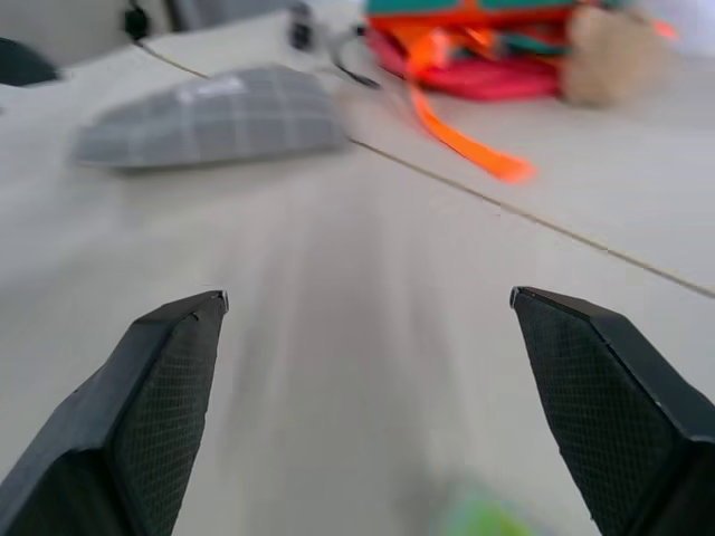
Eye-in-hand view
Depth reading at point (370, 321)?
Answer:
0.230 metres
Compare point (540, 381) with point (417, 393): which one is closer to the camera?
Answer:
point (540, 381)
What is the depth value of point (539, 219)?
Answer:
0.287 metres
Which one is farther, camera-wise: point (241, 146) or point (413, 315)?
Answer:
point (241, 146)
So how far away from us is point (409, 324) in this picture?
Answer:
0.226 metres
